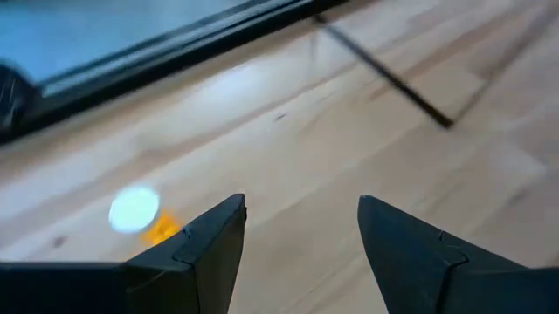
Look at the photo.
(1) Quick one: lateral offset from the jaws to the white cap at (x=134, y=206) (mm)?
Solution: Left: 90 millimetres
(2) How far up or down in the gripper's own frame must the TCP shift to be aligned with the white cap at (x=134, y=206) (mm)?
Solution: Down: 21 millimetres
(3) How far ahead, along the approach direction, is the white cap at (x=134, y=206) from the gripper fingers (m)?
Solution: 0.038 metres
